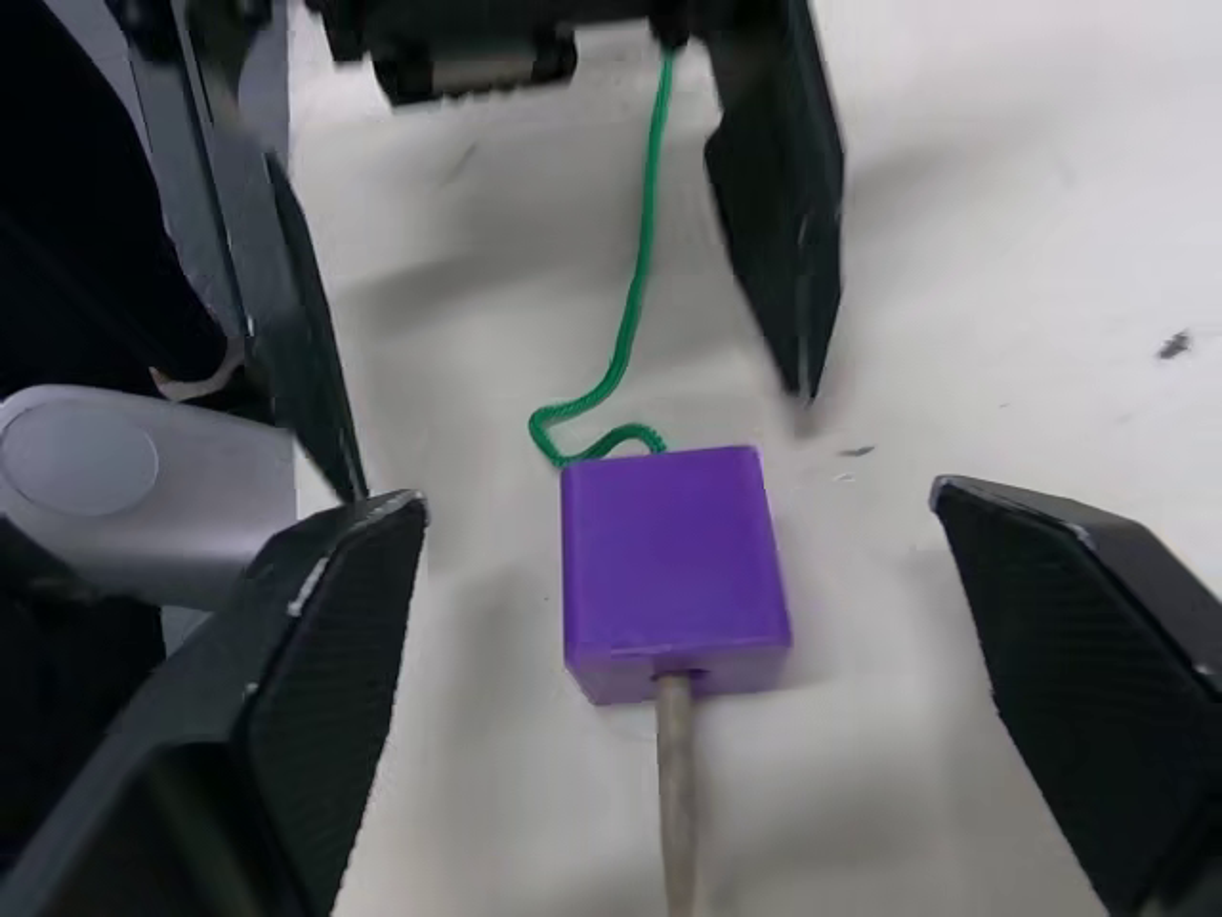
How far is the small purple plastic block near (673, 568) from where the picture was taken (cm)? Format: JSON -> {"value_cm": 10.0}
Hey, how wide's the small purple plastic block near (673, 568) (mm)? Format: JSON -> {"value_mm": 28}
